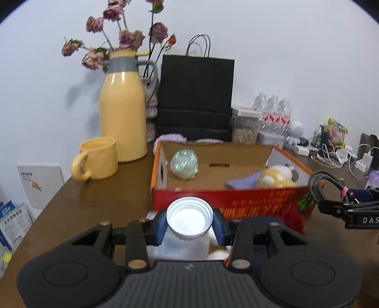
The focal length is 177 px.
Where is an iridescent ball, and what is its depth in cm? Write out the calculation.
Location: (184, 164)
Endpoints: (184, 149), (184, 179)
Apparent span = 179 - 149 = 30 px
True span ~ 6.8 cm
Depth = focal length * true span / apparent span = 177 * 6.8 / 30 = 40.1 cm
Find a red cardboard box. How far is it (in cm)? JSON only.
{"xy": [249, 202], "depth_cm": 25.9}
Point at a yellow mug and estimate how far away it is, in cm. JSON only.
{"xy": [98, 158], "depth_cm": 35.6}
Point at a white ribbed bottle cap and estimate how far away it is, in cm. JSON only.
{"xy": [189, 217], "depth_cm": 13.9}
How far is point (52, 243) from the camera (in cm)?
19.5
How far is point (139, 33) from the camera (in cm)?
37.8
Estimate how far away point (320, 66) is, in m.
0.583
